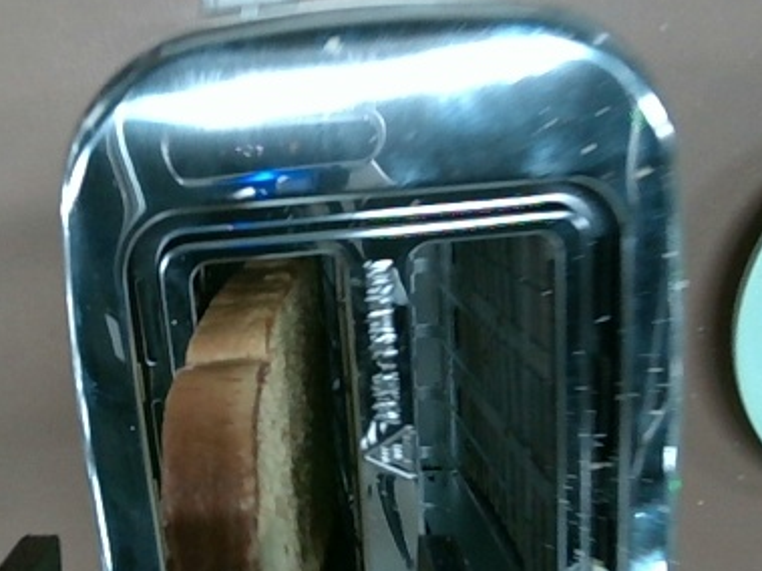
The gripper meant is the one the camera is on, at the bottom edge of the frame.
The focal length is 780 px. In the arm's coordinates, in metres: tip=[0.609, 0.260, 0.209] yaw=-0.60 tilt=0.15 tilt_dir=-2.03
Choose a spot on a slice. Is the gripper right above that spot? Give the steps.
Slice: at (248, 481)
Where the gripper would land: (239, 564)
Error right in the picture ~ 0.003 m
Error up in the picture ~ 0.025 m
Picture right, in the arm's axes = (cos(yaw), sin(yaw)) = (cos(-0.60), sin(-0.60)) = (0.825, -0.565)
Picture up, in the arm's axes = (-sin(yaw), cos(yaw)) = (0.565, 0.825)
Move = error right * picture right + error up * picture up = 0.003 * (0.825, -0.565) + 0.025 * (0.565, 0.825) = (0.017, 0.019) m
Target = tip + move = (0.609, 0.260) + (0.017, 0.019) = (0.626, 0.279) m
Length of the move = sqrt(0.017**2 + 0.019**2) = 0.025 m
Lined up (within 0.02 m)? 0.025 >= 0.02, so no
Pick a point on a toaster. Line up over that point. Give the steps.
Toaster: at (463, 151)
Where the gripper would land: (239, 564)
Error right in the picture ~ 0.052 m
Error up in the picture ~ 0.083 m
Picture right, in the arm's axes = (cos(yaw), sin(yaw)) = (cos(-0.60), sin(-0.60)) = (0.825, -0.565)
Picture up, in the arm's axes = (-sin(yaw), cos(yaw)) = (0.565, 0.825)
Move = error right * picture right + error up * picture up = 0.052 * (0.825, -0.565) + 0.083 * (0.565, 0.825) = (0.090, 0.039) m
Target = tip + move = (0.609, 0.260) + (0.090, 0.039) = (0.699, 0.299) m
Length of the move = sqrt(0.090**2 + 0.039**2) = 0.098 m
Lined up to begin with (within 0.02 m)? 0.098 >= 0.02, so no
